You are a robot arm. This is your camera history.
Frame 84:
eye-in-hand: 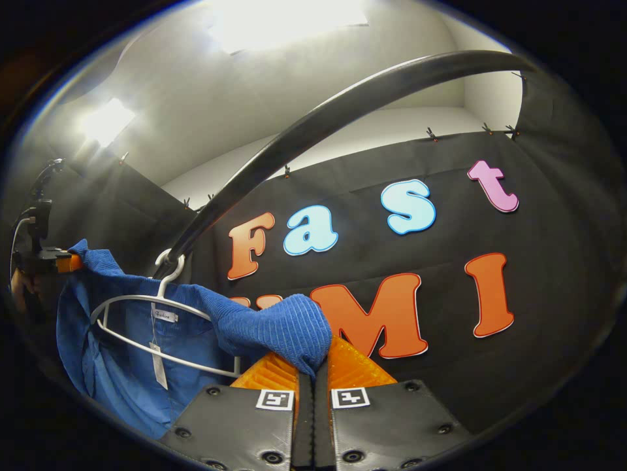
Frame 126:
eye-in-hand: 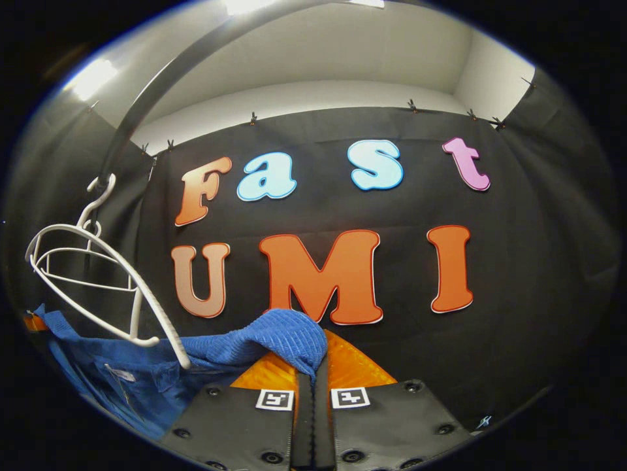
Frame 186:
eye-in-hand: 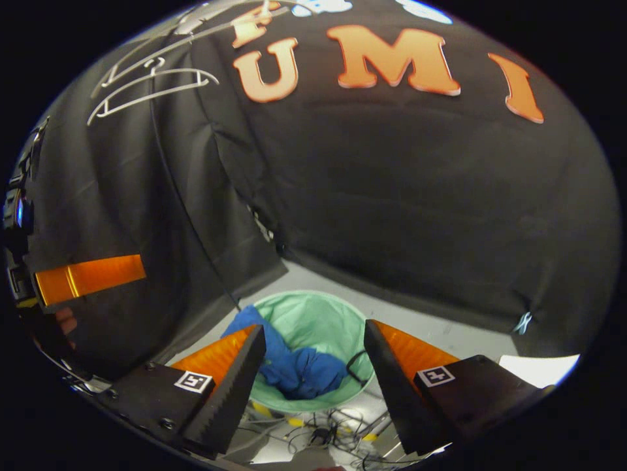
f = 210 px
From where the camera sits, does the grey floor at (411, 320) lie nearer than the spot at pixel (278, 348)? No
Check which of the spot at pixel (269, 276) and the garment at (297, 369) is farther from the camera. The spot at pixel (269, 276), I'd say.
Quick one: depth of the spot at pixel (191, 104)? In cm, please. I'd estimate 57.9 centimetres.
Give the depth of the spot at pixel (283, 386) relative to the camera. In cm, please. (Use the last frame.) It's 40.7 centimetres away.
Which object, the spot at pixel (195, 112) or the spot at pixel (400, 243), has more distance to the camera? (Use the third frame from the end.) I think the spot at pixel (195, 112).
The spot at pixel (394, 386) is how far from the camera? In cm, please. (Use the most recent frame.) Its depth is about 6.9 centimetres.
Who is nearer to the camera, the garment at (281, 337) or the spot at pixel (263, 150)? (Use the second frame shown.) It's the garment at (281, 337).
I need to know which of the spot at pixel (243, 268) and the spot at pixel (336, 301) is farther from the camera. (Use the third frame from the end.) The spot at pixel (243, 268) lies farther out.
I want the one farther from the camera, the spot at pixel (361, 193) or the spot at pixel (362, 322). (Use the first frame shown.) The more distant is the spot at pixel (361, 193).
